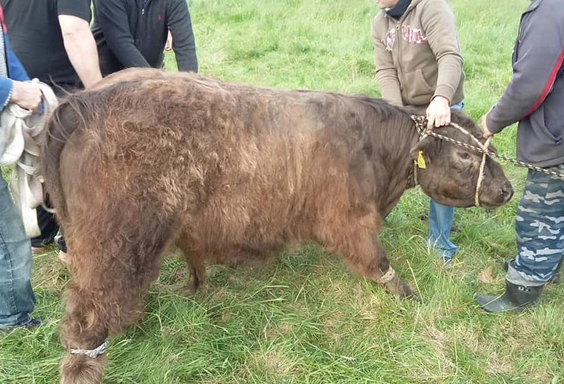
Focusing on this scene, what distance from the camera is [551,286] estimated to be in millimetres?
4047

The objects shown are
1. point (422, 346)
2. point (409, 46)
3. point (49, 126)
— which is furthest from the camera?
point (409, 46)

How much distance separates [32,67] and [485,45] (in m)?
8.80

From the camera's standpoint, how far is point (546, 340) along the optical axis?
346cm

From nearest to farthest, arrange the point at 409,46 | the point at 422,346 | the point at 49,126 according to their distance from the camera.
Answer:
the point at 49,126
the point at 422,346
the point at 409,46

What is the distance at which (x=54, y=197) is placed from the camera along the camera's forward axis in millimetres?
2926

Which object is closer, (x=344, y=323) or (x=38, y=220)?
(x=344, y=323)

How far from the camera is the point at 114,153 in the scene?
2797 mm

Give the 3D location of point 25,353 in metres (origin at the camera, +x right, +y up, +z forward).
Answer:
(-1.63, -1.03, 3.19)

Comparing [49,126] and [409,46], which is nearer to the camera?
[49,126]

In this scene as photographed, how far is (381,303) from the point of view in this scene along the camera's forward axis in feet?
12.0

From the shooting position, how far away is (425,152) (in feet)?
12.3

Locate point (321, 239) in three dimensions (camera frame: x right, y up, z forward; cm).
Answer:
(29, -34, 360)

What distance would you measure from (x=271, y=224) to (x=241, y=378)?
39.4 inches

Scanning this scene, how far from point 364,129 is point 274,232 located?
3.20 feet

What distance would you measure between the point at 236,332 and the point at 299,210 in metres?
0.95

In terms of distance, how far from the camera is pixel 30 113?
279 centimetres

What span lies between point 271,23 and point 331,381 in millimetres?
8996

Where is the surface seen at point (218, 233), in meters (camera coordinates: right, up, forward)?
(-0.41, -0.27, 3.25)

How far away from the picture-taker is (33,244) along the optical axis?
4348 mm

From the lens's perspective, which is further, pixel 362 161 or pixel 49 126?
pixel 362 161

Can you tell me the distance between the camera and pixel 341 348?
338 cm

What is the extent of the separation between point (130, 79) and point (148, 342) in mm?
1704
